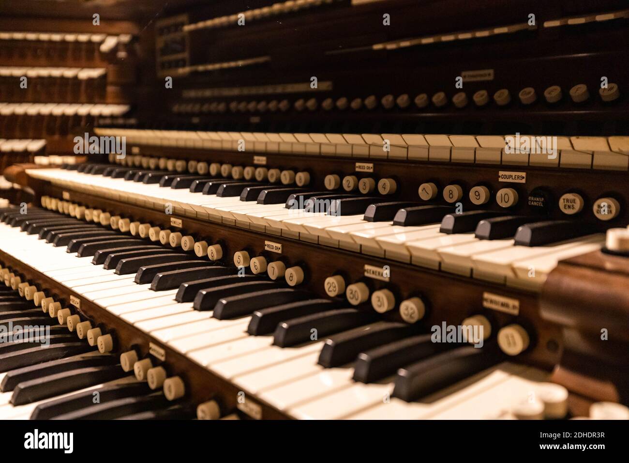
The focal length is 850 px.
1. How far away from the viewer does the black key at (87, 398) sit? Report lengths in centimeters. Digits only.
56.6
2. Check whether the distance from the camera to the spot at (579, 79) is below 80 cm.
yes
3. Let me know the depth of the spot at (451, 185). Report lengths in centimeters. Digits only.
61.1
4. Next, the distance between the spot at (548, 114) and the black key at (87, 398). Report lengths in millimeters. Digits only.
374
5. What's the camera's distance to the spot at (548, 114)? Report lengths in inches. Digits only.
23.9
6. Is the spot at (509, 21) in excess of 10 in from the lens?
yes
